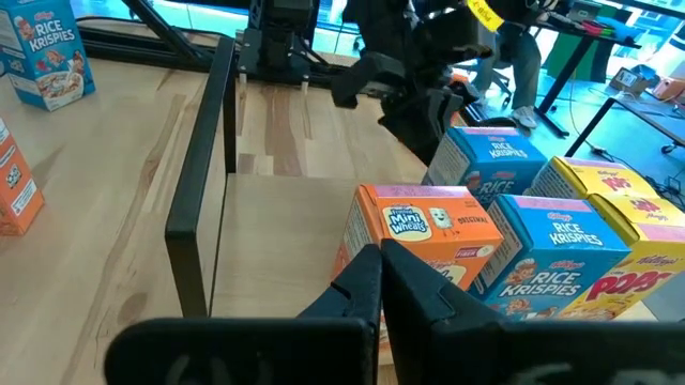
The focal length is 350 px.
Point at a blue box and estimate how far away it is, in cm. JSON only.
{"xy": [488, 160], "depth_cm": 24.6}
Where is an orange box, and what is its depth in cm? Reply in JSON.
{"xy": [19, 193], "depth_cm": 29.7}
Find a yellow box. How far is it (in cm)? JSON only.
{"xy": [645, 219], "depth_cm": 22.6}
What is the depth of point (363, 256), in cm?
9.1
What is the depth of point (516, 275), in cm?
20.3
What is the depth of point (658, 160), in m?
2.990
